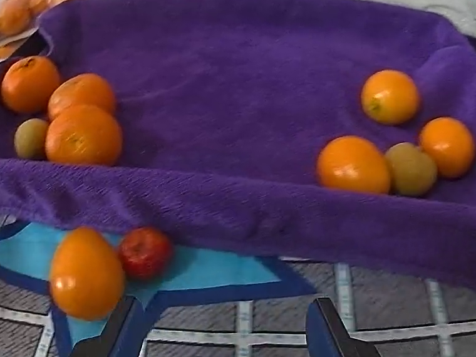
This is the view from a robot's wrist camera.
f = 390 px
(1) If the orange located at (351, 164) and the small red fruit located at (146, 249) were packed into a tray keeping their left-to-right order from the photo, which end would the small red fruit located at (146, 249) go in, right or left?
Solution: left
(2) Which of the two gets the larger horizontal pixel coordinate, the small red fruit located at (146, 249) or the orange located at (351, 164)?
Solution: the orange
